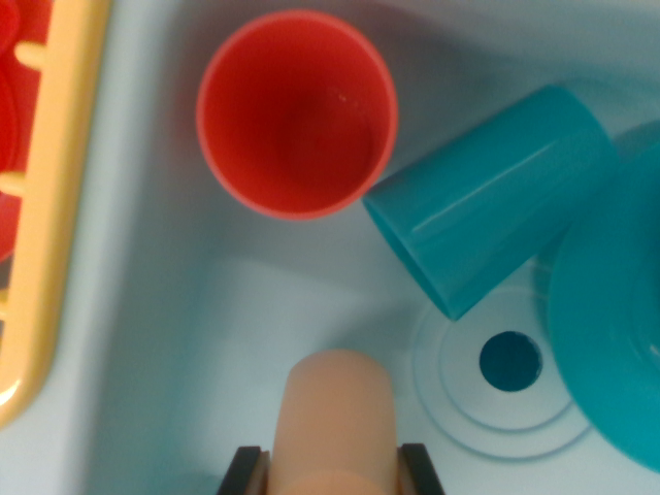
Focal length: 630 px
If you stretched a string from the teal cup seen at (490, 201) straight to the sink seen at (186, 340), how long would it be? Report lengths in m. Leave out the unit.
0.093
If you measured straight from the peach-coloured detergent bottle seen at (335, 423) to the yellow rack seen at (52, 206) with a ruler, what would you get? Report lengths in m. Leave out the unit.
0.073
So how far away from us is the peach-coloured detergent bottle in this picture? Report lengths in m. Leave out the unit.
0.137
